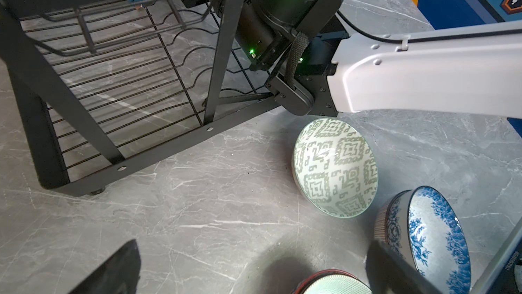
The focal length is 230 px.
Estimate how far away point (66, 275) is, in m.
0.238
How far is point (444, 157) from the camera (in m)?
0.423
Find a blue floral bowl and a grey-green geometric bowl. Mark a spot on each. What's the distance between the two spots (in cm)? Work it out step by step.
Blue floral bowl: at (417, 226), depth ≈ 32.3 cm
Grey-green geometric bowl: at (336, 178), depth ≈ 34.4 cm
Difference across the image ≈ 11.9 cm
Depth difference = 34.4 - 32.3 = 2.1 cm
Straight-line distance = √(difference across the image² + depth difference²) = √(11.9² + 2.1²) = 12.1 cm
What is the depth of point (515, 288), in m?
0.345
